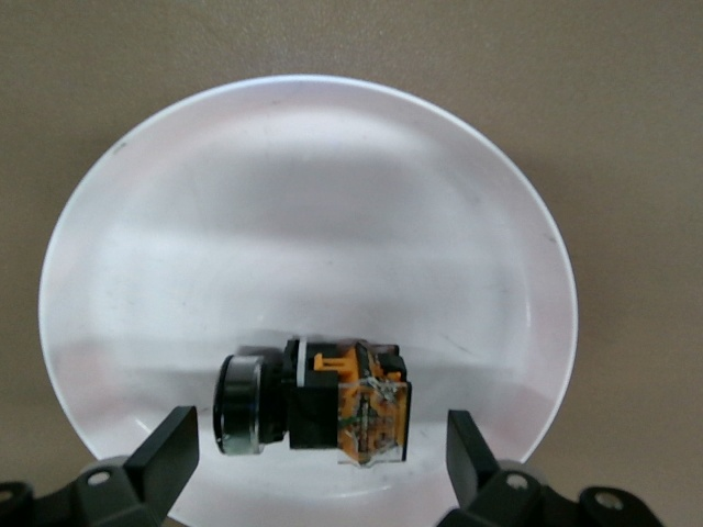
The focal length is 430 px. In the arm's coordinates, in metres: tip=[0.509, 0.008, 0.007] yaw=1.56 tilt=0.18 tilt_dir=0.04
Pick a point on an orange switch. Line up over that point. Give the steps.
Orange switch: at (331, 399)
Spot straight below the gripper: (326, 419)
Gap right in the picture ≈ 0.003 m
Gap up in the picture ≈ 0.020 m
Picture right, in the arm's axes = (cos(yaw), sin(yaw)) = (cos(1.56), sin(1.56)) = (0.011, 1.000)
Picture up, in the arm's axes = (-sin(yaw), cos(yaw)) = (-1.000, 0.011)
Move = gap right · picture right + gap up · picture up = 0.003 · (0.011, 1.000) + 0.020 · (-1.000, 0.011) = (-0.020, 0.003) m
Goal = tip + move = (0.509, 0.008) + (-0.020, 0.003) = (0.489, 0.011) m
Distance to move = √((-0.020)² + 0.003²) = 0.02022 m
Already lined up (within 0.02 m)? 0.02022 ≥ 0.02, so no
